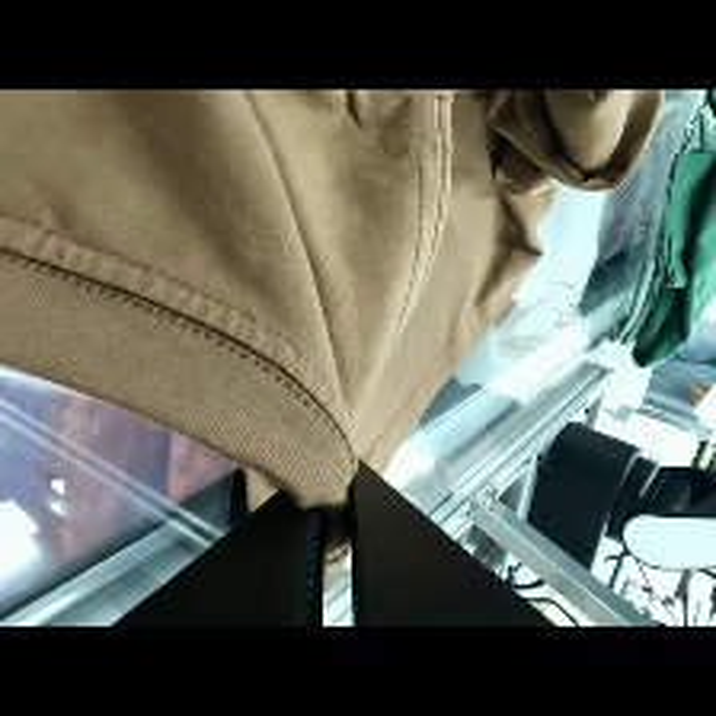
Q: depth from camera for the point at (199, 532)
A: Roughly 34.7cm.
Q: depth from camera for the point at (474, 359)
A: Roughly 53.9cm.
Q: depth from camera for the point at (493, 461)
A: Roughly 65.0cm.
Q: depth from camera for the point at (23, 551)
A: Roughly 26.9cm.
